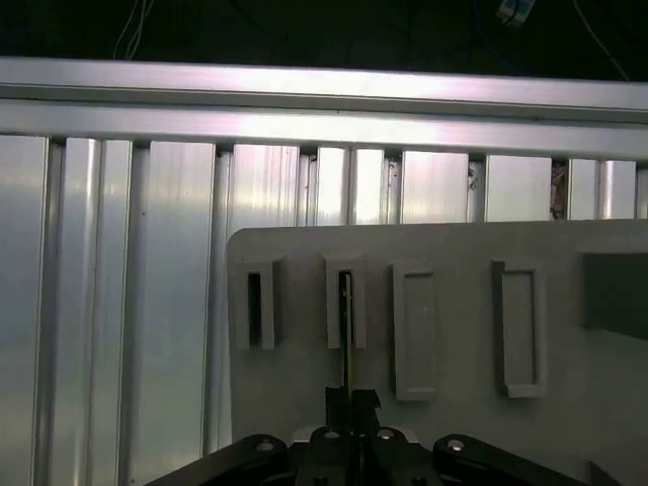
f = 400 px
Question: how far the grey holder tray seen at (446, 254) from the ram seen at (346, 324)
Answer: About 5.6 centimetres

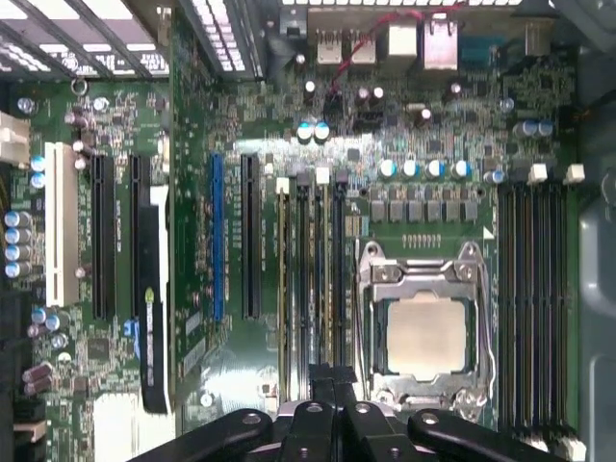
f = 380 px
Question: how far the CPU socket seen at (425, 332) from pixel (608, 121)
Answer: About 14.5 centimetres

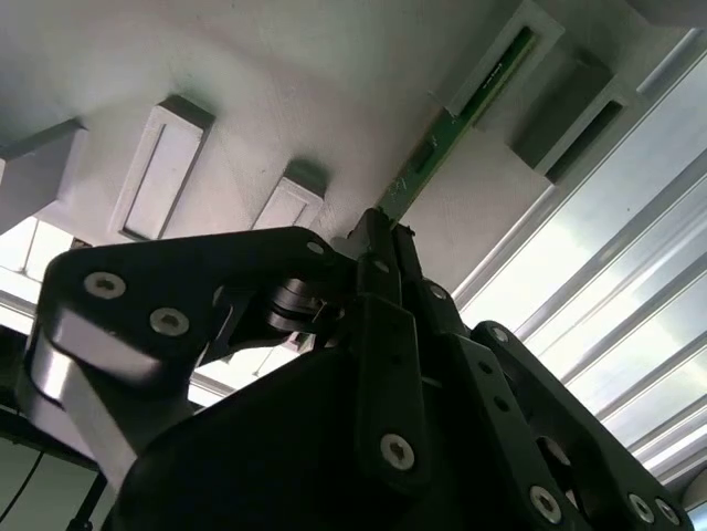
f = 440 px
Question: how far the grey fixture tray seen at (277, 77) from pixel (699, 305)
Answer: About 21.7 centimetres

